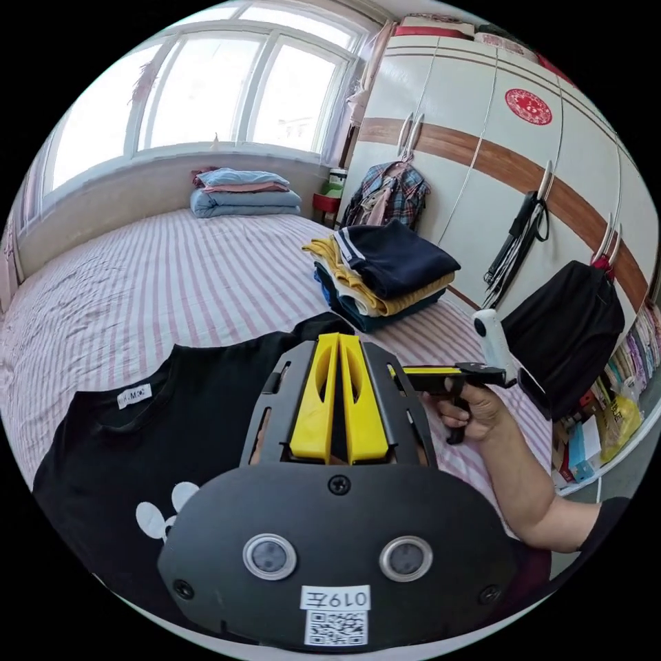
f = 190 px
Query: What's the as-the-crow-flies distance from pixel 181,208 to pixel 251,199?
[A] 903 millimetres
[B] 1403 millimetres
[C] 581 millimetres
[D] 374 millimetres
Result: C
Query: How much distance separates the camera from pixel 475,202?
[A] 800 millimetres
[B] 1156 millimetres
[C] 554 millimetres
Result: A
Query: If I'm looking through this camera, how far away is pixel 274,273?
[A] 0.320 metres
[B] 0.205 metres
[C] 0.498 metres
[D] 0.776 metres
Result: C
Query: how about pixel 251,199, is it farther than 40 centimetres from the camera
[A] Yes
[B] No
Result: A
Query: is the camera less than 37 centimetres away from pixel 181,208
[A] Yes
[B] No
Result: B
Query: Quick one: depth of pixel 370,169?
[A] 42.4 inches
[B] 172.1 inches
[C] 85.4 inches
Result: A
